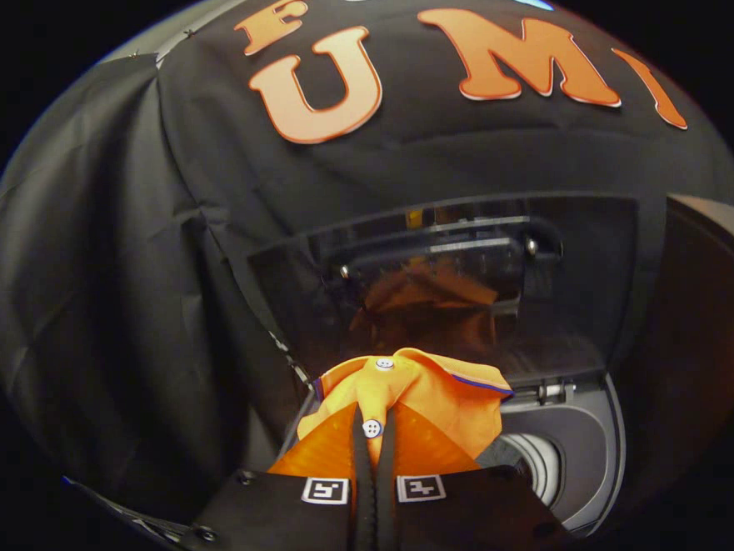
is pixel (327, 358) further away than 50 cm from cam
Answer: no
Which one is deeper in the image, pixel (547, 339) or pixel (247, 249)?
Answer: pixel (247, 249)
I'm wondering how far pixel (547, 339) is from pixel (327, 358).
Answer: about 24.0 cm
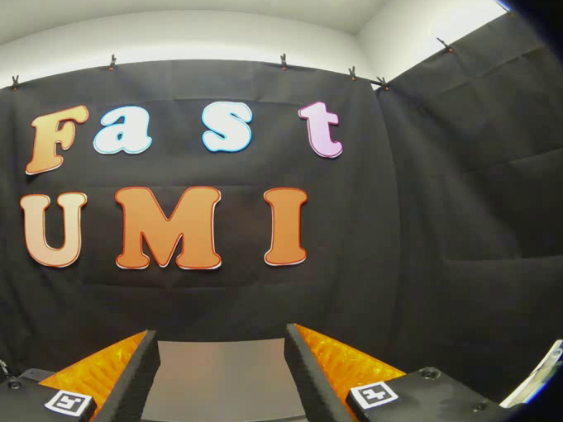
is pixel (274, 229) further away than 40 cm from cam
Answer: yes
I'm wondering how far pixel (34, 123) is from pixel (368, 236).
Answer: about 154.2 cm
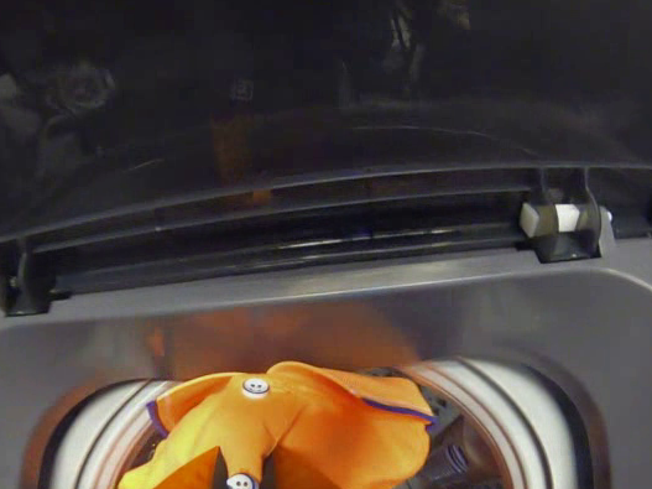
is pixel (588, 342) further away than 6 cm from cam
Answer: yes
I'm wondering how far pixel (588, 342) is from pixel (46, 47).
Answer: about 23.6 cm
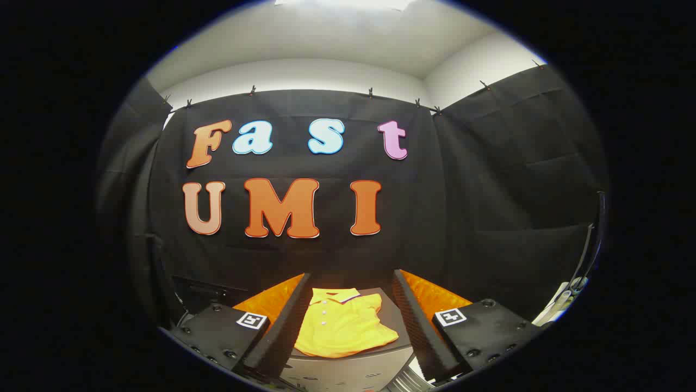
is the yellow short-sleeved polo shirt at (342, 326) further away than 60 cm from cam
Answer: no
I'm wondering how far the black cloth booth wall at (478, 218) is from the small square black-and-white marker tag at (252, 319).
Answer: about 106.5 cm
